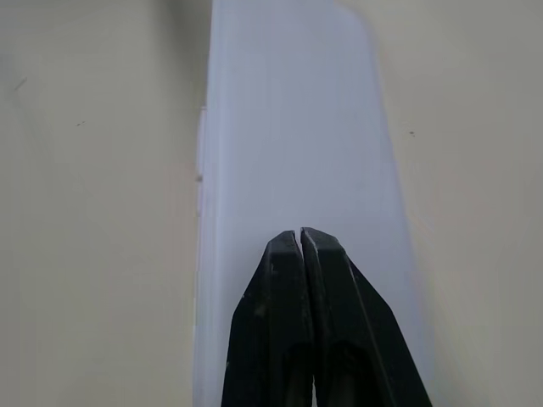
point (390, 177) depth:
14cm
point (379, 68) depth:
18cm
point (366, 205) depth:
12cm
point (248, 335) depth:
6cm
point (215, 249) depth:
10cm
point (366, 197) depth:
12cm
